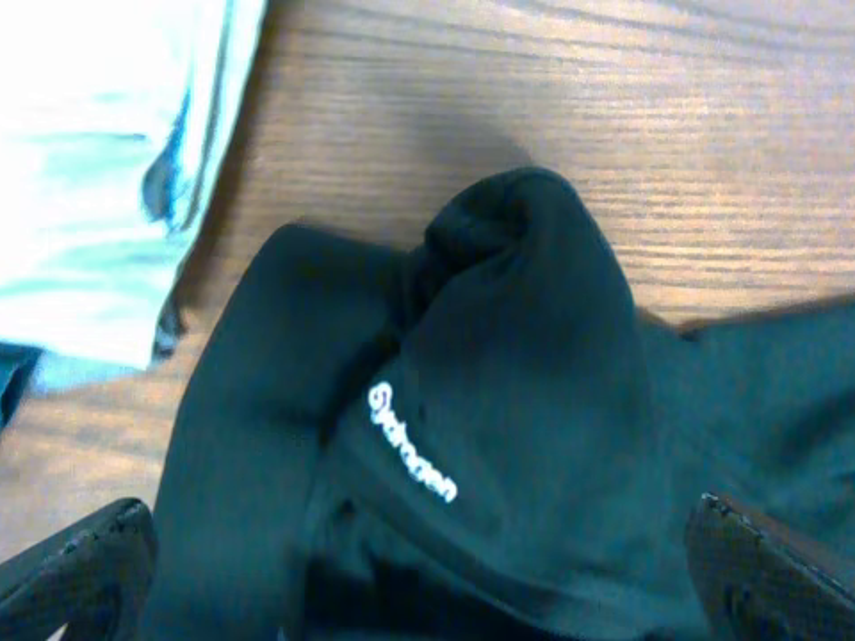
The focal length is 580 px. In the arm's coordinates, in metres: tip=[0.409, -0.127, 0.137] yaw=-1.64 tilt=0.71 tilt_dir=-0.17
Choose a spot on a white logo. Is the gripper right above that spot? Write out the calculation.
White logo: at (401, 442)
Going straight down, the gripper lands at: (389, 495)
Offset right in the image ≈ 0.005 m
Offset up in the image ≈ 0.019 m
Image right, in the arm's axes = (cos(yaw), sin(yaw)) = (cos(-1.64), sin(-1.64)) = (-0.069, -0.998)
Image up, in the arm's axes = (-sin(yaw), cos(yaw)) = (0.998, -0.069)
Move = offset right * image right + offset up * image up = 0.005 * (-0.069, -0.998) + 0.019 * (0.998, -0.069) = (0.019, -0.006) m
Goal = tip + move = (0.409, -0.127) + (0.019, -0.006) = (0.428, -0.133) m
Distance to move = sqrt(0.019^2 + (-0.006)^2) = 0.01992 m
Lined up (within 0.02 m)? 0.01992 < 0.02, so yes
